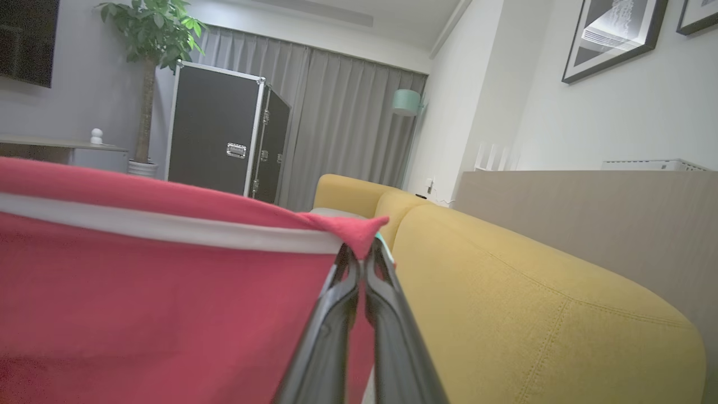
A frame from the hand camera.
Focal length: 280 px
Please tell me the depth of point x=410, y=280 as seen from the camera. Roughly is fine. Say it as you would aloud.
ninety-seven centimetres
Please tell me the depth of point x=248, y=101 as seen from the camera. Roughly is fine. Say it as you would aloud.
two hundred twenty-one centimetres
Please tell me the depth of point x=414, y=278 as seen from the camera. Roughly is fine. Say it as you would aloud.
ninety-four centimetres
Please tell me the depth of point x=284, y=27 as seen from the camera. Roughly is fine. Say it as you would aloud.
three hundred six centimetres
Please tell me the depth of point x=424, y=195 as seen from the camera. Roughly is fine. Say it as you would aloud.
two hundred twenty-five centimetres
